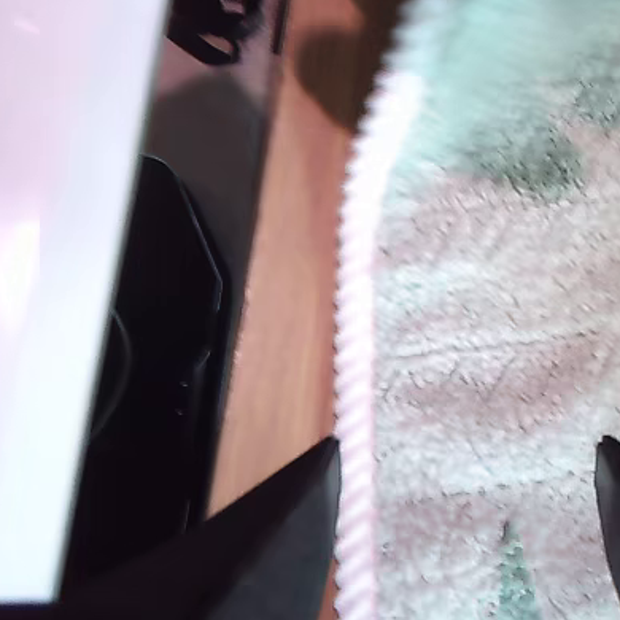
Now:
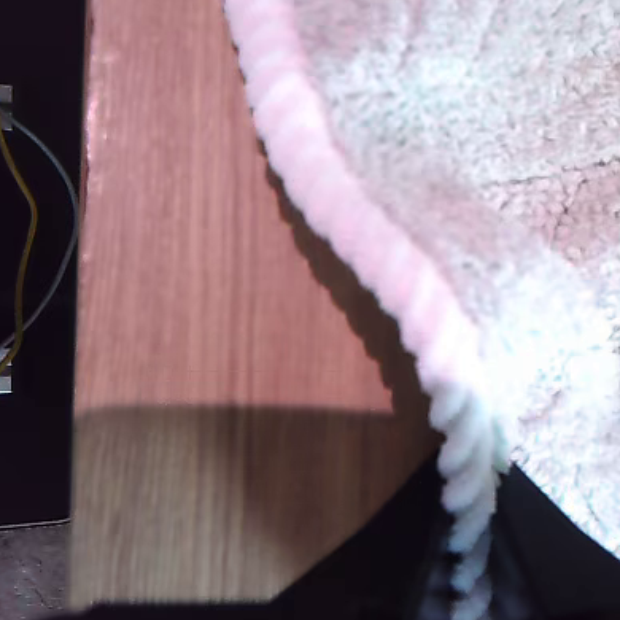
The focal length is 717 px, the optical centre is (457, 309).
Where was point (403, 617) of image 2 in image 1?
on the gripper
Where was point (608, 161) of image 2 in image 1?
[582, 328]
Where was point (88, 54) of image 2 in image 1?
[256, 243]
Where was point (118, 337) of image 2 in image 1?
[251, 421]
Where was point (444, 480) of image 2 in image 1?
on the gripper
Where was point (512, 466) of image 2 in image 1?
on the gripper
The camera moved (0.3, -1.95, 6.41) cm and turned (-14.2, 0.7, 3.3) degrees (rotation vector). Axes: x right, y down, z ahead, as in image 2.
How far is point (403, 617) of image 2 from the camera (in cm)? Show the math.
Match in image 1: it moves with the camera, so can't triangulate
Depth by eye ≈ 7.4 cm
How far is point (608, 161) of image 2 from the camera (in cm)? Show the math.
Match in image 1: (582, 328)
Lens distortion: small
With the camera's turn undone = (582, 328) rotated by (14.2, -0.7, -3.3) degrees = (572, 141)
Parallax in x = 572 - 608 = -36 px
Pixels from centre = 572 - 457 = 115 px
Depth = (focal length * move right - pixels from centre * move ahead) / parallax = (717 * 0.3 - 115 * 6.41) / (-36) = (215.1 - 737.15) / (-36) = -522.05 / (-36) = 14.5 cm
